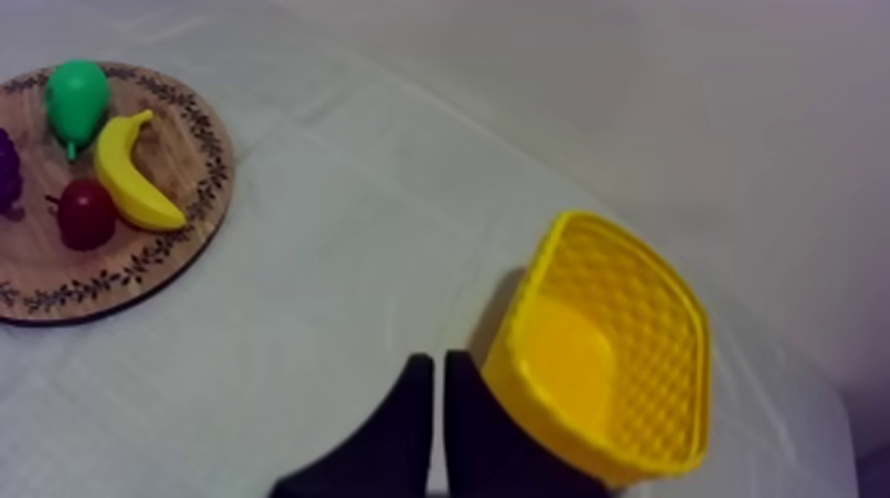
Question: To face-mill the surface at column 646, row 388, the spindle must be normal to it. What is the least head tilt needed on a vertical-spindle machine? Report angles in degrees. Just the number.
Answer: 71

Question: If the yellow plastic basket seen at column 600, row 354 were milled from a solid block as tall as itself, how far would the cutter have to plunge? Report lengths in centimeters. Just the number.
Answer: 10.1

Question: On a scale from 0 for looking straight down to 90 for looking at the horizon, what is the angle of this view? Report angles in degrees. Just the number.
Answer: 46

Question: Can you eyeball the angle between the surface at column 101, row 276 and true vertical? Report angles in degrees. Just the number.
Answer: 83

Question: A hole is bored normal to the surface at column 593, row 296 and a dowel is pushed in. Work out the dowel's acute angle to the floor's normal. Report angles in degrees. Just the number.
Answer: 78

